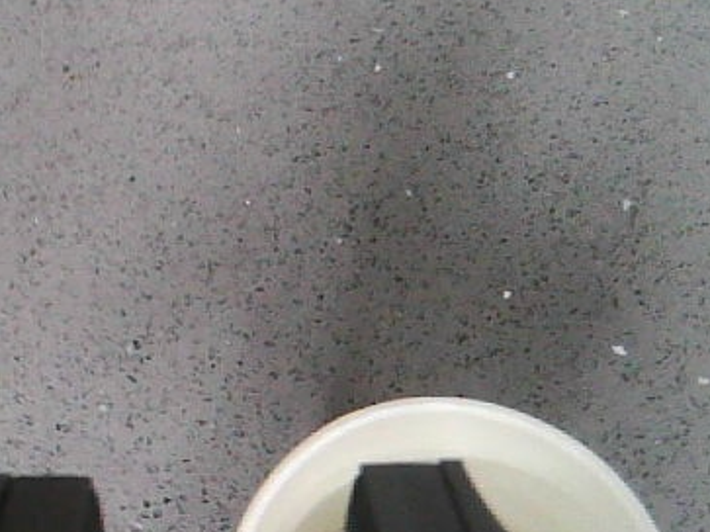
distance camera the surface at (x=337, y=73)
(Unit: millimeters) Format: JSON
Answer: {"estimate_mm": 375}
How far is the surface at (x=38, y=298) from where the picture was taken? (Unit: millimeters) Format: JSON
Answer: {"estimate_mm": 337}
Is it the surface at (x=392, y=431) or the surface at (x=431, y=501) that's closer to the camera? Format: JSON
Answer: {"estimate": "surface at (x=431, y=501)"}
